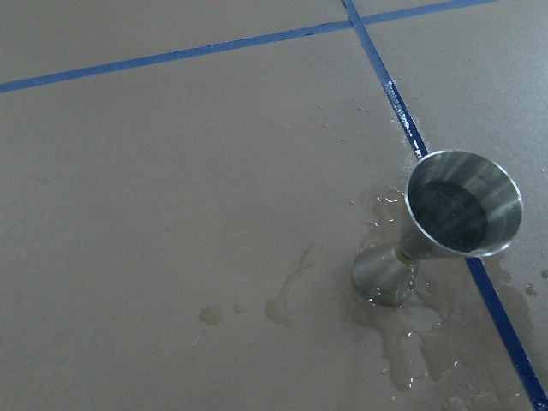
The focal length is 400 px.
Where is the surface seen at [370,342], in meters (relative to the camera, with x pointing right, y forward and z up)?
(0.059, 0.247, -0.084)

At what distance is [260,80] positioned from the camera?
332 millimetres

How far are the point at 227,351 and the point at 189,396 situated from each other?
3.3 centimetres

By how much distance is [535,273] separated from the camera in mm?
266

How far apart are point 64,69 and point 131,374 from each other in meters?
0.253

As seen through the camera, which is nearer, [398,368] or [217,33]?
[398,368]

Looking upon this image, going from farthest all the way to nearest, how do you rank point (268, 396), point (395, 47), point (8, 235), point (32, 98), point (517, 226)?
1. point (395, 47)
2. point (32, 98)
3. point (8, 235)
4. point (268, 396)
5. point (517, 226)

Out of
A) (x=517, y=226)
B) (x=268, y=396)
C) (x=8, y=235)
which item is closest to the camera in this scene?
(x=517, y=226)

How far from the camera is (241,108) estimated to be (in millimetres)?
320

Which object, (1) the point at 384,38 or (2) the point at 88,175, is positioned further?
(1) the point at 384,38

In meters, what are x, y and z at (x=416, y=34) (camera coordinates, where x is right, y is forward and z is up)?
(0.127, 0.356, 0.155)

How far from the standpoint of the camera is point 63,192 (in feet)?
0.943

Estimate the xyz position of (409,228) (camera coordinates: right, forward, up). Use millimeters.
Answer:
(57, 168, -9)

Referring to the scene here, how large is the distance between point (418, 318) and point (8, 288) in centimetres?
26.5

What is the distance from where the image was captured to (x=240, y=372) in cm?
23.9

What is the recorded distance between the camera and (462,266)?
26.7 centimetres

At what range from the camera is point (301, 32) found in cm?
35.5

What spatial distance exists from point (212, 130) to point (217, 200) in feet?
0.200

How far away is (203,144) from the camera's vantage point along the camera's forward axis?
0.305 metres

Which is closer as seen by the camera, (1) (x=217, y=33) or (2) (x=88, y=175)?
(2) (x=88, y=175)

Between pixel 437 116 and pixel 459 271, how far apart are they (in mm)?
128

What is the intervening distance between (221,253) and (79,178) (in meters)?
0.122

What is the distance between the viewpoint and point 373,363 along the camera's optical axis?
242 mm
